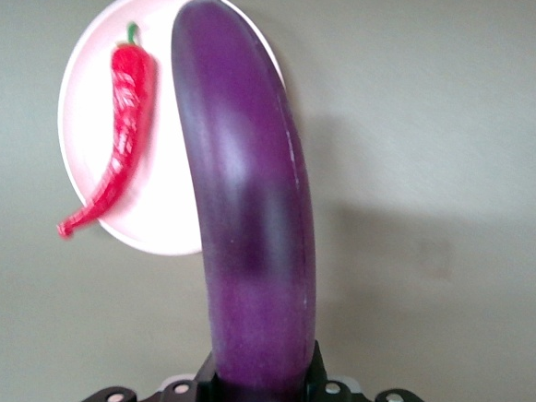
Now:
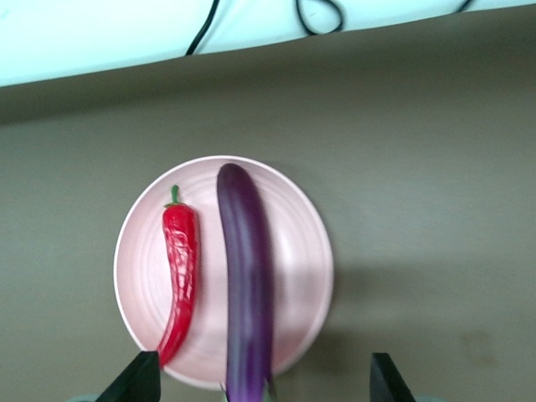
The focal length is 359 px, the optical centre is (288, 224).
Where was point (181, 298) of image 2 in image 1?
[121, 151]
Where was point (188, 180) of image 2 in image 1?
[148, 16]
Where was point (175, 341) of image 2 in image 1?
[112, 196]
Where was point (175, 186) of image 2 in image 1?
[133, 23]
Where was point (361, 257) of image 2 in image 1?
[326, 136]
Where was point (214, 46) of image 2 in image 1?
out of view
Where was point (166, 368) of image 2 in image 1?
[102, 223]
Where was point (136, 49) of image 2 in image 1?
out of view
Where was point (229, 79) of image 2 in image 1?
out of view
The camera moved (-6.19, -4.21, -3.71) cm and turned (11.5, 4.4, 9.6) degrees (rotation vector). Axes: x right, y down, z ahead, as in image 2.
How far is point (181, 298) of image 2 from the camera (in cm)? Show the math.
Same point in image 1: (121, 151)
Lens distortion: small
With the camera's turn undone = (121, 151) rotated by (-11.5, -4.4, -9.6) degrees = (84, 254)
Parallax in x = 84 − 181 = -97 px
Pixels from centre = 84 − 288 = -204 px
Depth = (focal length × move right − pixels from centre × move ahead) ÷ parallax = (359 × (-6.19) − (-204) × (-3.71)) ÷ (-97) = (-2222.21 − 756.84) ÷ (-97) = -2979.05 ÷ (-97) = 30.7 cm
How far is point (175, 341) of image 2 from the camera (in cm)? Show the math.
Same point in image 1: (112, 196)
Lens distortion: small
With the camera's turn undone = (112, 196) rotated by (-11.5, -4.4, -9.6) degrees = (78, 302)
Parallax in x = 78 − 175 = -97 px
Pixels from centre = 78 − 288 = -210 px
Depth = (focal length × move right − pixels from centre × move ahead) ÷ parallax = (359 × (-6.19) − (-210) × (-3.71)) ÷ (-97) = (-2222.21 − 779.1) ÷ (-97) = -3001.31 ÷ (-97) = 30.9 cm
